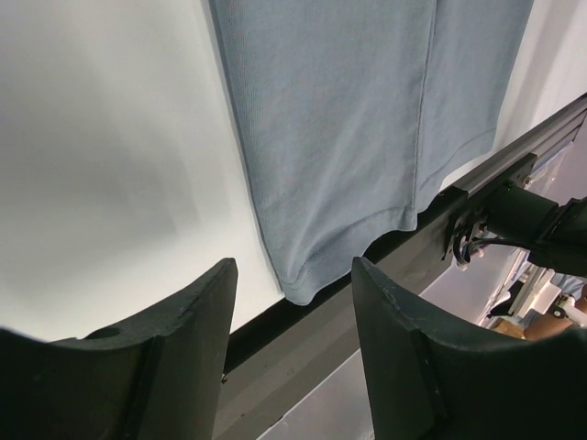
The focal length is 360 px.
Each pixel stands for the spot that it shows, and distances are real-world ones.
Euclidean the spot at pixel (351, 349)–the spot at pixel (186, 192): 282 mm
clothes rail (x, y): No clothes rail in this image
